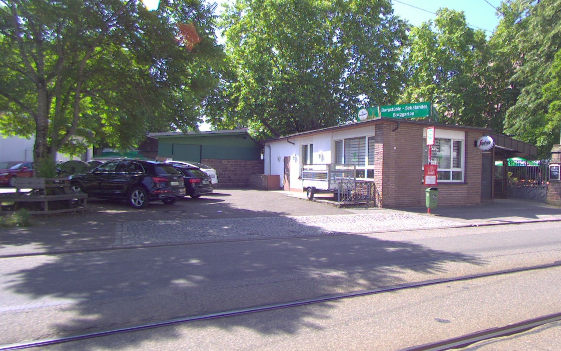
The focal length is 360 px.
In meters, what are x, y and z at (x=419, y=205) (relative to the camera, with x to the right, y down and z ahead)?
(5.57, 1.15, 14.49)

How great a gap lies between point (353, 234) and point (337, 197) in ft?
18.7

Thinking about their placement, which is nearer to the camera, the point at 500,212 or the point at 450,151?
the point at 500,212

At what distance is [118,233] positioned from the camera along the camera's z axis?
8.00 meters

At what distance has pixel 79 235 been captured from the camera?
7557 millimetres

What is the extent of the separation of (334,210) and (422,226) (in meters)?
3.28

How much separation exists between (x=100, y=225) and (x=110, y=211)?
209 centimetres

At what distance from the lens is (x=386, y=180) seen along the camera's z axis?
47.4 ft

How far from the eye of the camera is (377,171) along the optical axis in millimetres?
14473

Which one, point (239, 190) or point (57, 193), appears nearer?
point (57, 193)

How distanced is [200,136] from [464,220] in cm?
1843

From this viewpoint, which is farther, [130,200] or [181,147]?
[181,147]

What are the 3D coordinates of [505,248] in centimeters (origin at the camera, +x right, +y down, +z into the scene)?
(454, 141, 725)

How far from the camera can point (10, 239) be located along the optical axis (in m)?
7.06

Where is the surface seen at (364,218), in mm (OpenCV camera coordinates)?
(2591, 1272, 11112)

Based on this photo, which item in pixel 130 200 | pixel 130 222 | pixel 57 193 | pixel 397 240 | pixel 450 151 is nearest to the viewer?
pixel 397 240

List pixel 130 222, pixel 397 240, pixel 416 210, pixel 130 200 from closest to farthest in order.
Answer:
1. pixel 397 240
2. pixel 130 222
3. pixel 130 200
4. pixel 416 210

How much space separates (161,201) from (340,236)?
307 inches

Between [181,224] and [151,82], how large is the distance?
5.17 metres

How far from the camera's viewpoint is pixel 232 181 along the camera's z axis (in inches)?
1035

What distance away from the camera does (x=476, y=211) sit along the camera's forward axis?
1333 centimetres

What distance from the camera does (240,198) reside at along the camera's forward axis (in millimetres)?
15225

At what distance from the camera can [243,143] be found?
2650 centimetres
